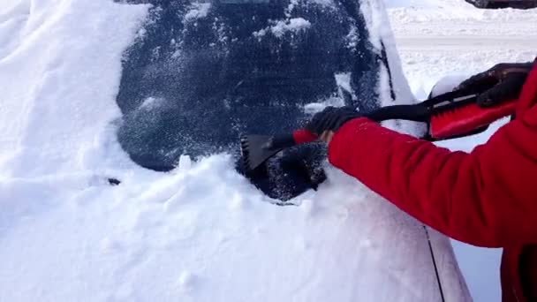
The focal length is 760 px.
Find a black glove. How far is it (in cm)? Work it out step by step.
Location: (498, 83)
Edge pixels: (458, 88), (531, 70)
Size in pixels = √((531 - 458)² + (88 - 70)²) = 75 px
Real size ≈ 16.0 cm
Depth = focal length · real size / size in pixels = 760 · 16.0 / 75 = 162.1 cm
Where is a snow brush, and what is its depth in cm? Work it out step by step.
Location: (428, 111)
Edge pixels: (240, 148), (513, 103)
Size in pixels = √((513 - 240)² + (148 - 103)²) = 277 px
Real size ≈ 63.8 cm
Depth = focal length · real size / size in pixels = 760 · 63.8 / 277 = 175.0 cm
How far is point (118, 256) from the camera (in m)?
1.550
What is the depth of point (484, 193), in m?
1.392
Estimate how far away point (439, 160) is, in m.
1.478
